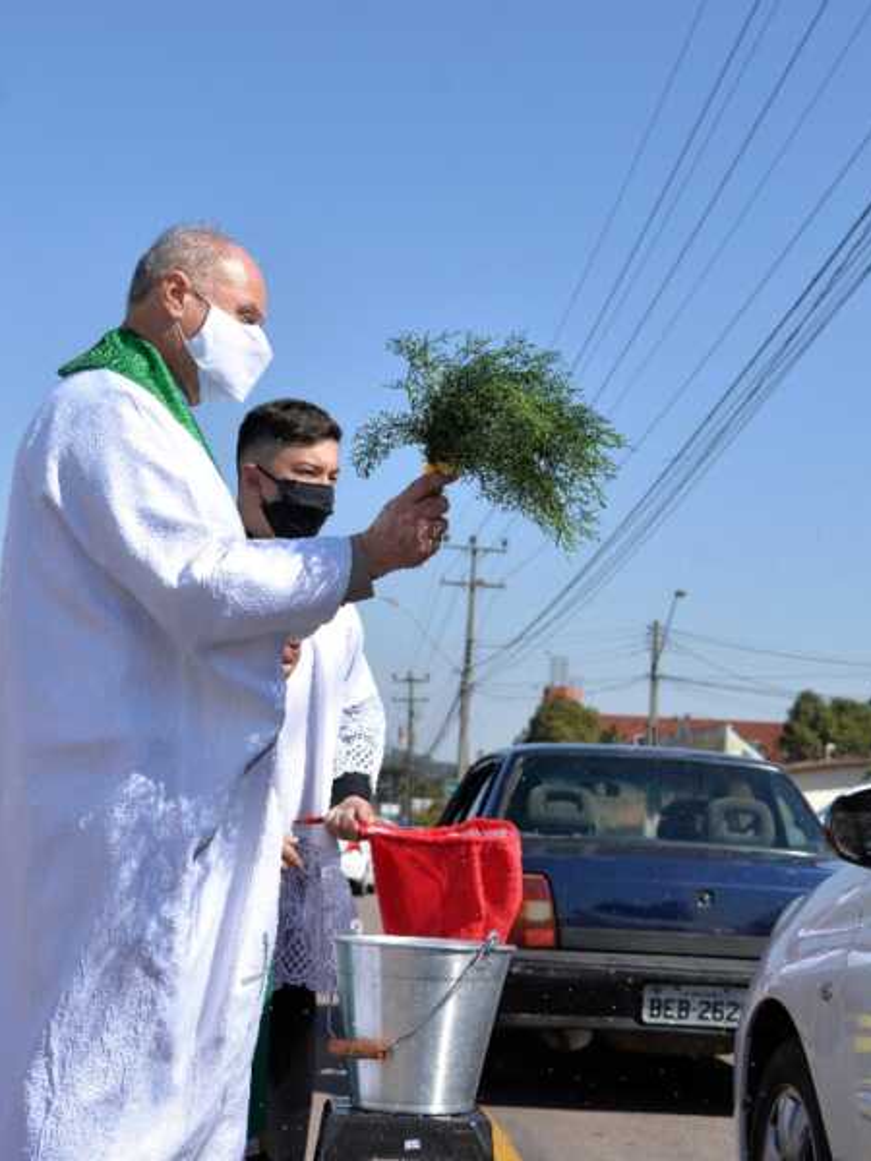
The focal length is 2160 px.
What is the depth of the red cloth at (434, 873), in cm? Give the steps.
Opposite edges: (374, 881), (524, 881)
Physical span ≈ 34.3 cm
Span in pixels = 524 − 374 = 150 px
Depth = focal length × physical span / span in pixels = 2160 × 34.3 / 150 = 493.9 cm
